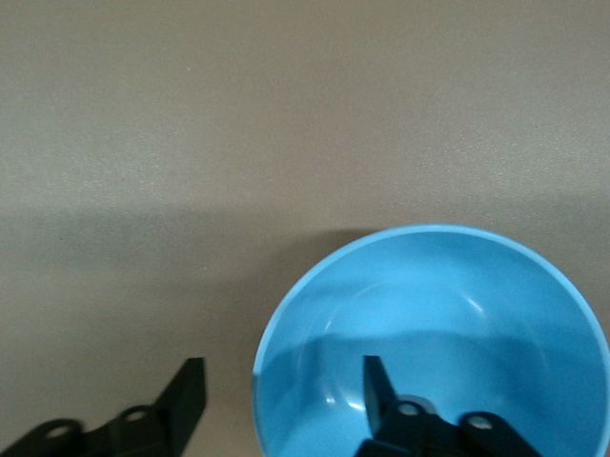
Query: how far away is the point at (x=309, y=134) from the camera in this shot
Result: approx. 183 millimetres
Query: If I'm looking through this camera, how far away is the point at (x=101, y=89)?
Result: approx. 186 millimetres
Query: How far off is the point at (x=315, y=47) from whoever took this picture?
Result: approx. 180 millimetres
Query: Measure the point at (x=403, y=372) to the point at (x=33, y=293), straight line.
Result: approx. 199 millimetres
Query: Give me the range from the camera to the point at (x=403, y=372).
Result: approx. 183 millimetres
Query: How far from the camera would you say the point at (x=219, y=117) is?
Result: approx. 185 millimetres
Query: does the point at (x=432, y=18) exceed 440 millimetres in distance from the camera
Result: no
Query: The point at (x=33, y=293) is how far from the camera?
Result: approx. 197 millimetres
